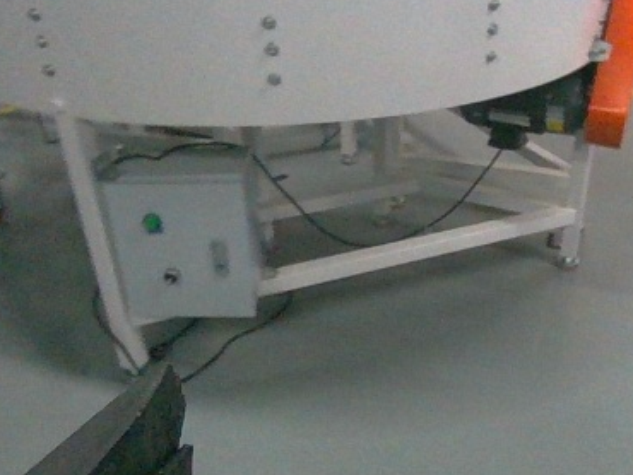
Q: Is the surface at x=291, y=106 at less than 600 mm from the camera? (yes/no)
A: No.
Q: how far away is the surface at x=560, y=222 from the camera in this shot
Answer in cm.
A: Somewhere near 174.4 cm.
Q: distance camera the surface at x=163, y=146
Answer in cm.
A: 144.1 cm, roughly.
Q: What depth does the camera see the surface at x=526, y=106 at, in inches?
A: I'd say 60.0 in.
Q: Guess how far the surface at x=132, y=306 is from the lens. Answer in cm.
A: 146.6 cm.
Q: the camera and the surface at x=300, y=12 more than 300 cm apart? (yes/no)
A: No.
